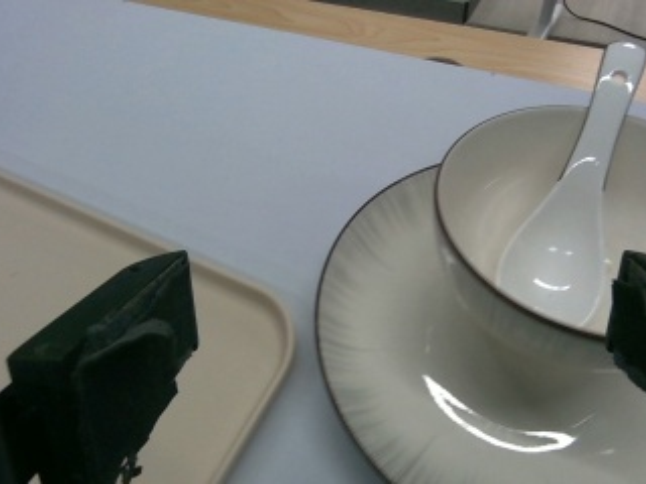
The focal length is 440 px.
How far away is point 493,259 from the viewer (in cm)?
18.9

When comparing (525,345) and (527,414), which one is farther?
(527,414)

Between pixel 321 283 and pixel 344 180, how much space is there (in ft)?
0.334

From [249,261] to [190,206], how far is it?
6.2 cm

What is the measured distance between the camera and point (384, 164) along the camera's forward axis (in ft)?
0.934

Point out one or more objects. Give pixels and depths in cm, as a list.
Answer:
- tray [237, 331]: 22.4 cm
- plate [390, 331]: 20.6 cm
- spoon [572, 222]: 18.4 cm

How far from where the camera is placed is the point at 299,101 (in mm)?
337

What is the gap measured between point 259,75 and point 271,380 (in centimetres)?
25.8

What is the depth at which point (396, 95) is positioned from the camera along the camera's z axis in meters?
0.326

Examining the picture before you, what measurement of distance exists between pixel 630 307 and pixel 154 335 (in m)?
0.085

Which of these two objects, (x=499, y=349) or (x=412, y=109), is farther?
(x=412, y=109)

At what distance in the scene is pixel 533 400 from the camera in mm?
178

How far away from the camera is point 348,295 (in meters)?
0.206

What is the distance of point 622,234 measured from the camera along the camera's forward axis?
18.2 cm

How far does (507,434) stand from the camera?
17.3 centimetres

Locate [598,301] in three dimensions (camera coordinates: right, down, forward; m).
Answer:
(0.114, 0.025, 0.171)

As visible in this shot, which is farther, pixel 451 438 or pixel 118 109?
pixel 118 109

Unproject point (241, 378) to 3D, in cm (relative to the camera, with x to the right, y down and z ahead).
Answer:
(-3.8, 6.4, 20.9)
